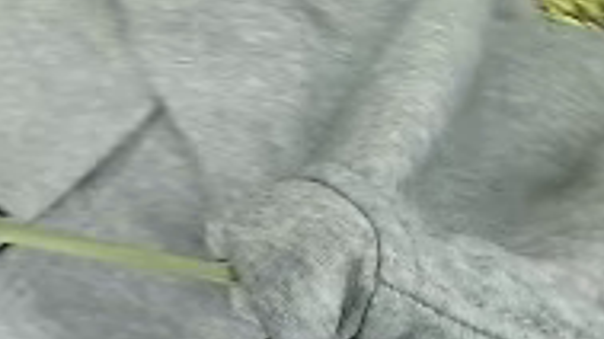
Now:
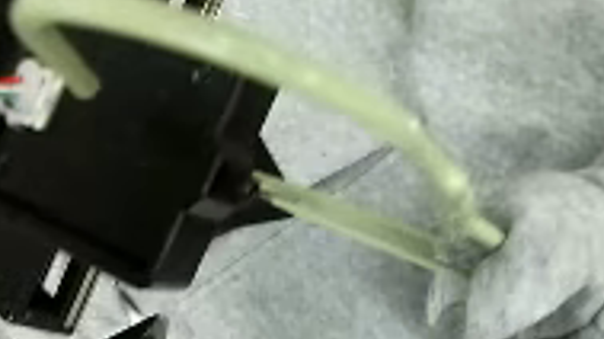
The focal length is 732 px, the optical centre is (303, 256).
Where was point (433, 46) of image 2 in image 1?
[147, 35]
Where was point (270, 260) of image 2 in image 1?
[51, 269]
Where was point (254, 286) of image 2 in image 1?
[41, 297]
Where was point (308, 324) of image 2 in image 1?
[103, 322]
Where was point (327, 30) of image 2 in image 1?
[50, 33]
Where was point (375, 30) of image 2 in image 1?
[94, 25]
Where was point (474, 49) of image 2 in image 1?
[184, 27]
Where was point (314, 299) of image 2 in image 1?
[104, 296]
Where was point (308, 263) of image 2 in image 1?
[89, 264]
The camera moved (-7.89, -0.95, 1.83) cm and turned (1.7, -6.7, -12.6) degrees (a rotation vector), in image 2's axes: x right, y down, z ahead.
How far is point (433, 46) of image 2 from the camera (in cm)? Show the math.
In image 1: (147, 35)
Lens distortion: small
With the camera's turn undone = (147, 35) rotated by (-1.7, 6.7, 12.6) degrees = (283, 43)
Parallax in x = 283 − 433 = -150 px
Pixels from centre = 283 − 303 = -20 px
Depth = (focal length × move right − pixels from centre × move ahead) ÷ parallax = (732 × (-7.89) − (-20) × 1.83) ÷ (-150) = (-5775.48 − (-36.6)) ÷ (-150) = -5738.88 ÷ (-150) = 38.3 cm
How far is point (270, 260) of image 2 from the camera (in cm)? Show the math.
In image 1: (51, 269)
Lens distortion: small
With the camera's turn undone = (51, 269) rotated by (-1.7, 6.7, 12.6) degrees = (144, 245)
Parallax in x = 144 − 270 = -126 px
Pixels from centre = 144 − 303 = -159 px
Depth = (focal length × move right − pixels from centre × move ahead) ÷ parallax = (732 × (-7.89) − (-159) × 1.83) ÷ (-126) = (-5775.48 − (-290.97)) ÷ (-126) = -5484.51 ÷ (-126) = 43.5 cm
